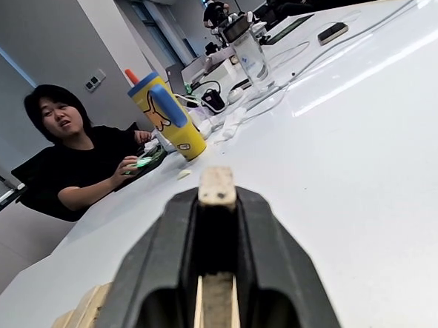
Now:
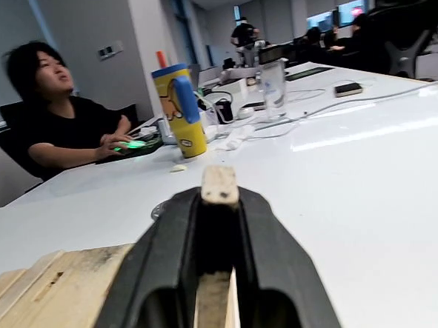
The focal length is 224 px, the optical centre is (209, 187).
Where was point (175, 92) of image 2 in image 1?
[155, 103]
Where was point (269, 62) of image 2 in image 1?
[238, 37]
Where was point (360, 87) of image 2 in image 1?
[344, 26]
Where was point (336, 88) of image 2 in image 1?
[319, 36]
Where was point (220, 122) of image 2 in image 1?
[213, 113]
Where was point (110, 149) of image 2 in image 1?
[121, 174]
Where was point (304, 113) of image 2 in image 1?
[292, 75]
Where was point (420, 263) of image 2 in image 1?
out of view
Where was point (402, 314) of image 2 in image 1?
out of view
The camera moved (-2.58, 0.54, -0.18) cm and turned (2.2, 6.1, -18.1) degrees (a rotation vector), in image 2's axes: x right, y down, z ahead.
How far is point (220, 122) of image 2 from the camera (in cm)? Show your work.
In image 1: (213, 113)
Lens distortion: small
Without the rotation = (213, 113) rotated by (-2.2, -6.1, 18.1) degrees = (211, 124)
Shift in x = 211 - 220 = -9 px, too small to triangulate
Depth by eye ~ 72.1 cm
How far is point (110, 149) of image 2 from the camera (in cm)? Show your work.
In image 1: (121, 174)
Lens distortion: small
Without the rotation = (121, 174) rotated by (-2.2, -6.1, 18.1) degrees = (101, 150)
Shift in x = 101 - 110 = -9 px, too small to triangulate
Depth by eye ~ 76.5 cm
